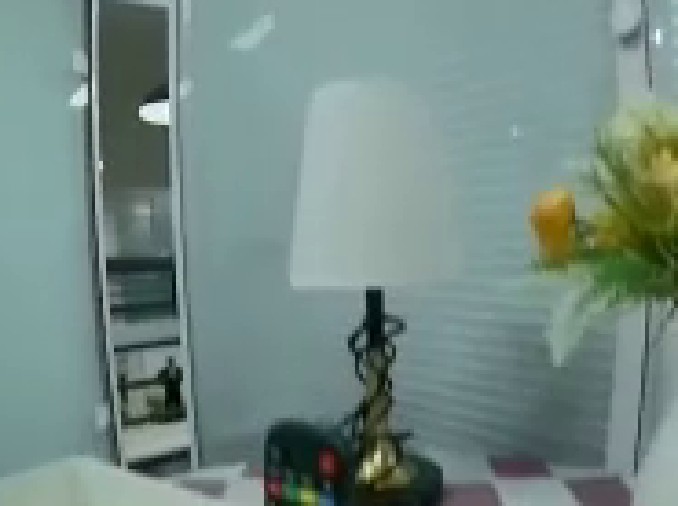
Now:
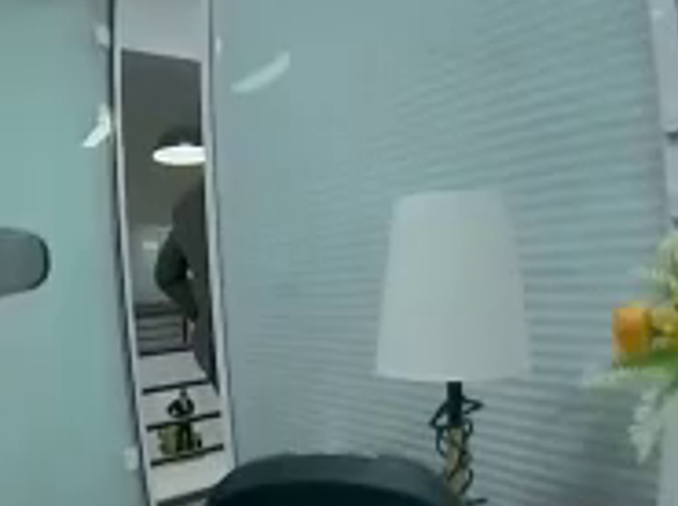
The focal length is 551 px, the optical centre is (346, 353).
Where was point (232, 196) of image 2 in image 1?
[199, 143]
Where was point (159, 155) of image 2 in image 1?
[144, 112]
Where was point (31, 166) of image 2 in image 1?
[5, 116]
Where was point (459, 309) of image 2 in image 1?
[383, 216]
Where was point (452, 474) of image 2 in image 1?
[371, 403]
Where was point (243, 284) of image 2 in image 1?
[203, 229]
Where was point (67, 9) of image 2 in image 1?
out of view
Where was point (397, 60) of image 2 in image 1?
out of view
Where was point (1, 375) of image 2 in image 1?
out of view
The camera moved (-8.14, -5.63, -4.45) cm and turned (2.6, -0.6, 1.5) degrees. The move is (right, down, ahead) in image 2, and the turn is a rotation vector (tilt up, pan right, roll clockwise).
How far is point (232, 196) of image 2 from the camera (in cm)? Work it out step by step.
In image 1: (199, 143)
Lens distortion: too large to triangulate
Depth: about 132.0 cm
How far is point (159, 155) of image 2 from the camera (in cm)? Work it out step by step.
In image 1: (144, 112)
Lens distortion: too large to triangulate
Depth: about 231.4 cm
